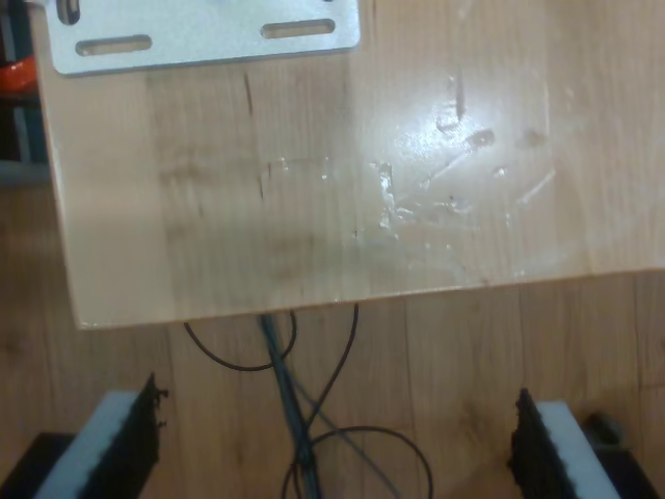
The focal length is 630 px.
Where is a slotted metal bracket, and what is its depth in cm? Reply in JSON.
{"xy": [204, 37], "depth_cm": 26.5}
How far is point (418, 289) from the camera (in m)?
0.289
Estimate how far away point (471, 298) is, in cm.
98.8
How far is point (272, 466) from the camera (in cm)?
100.0
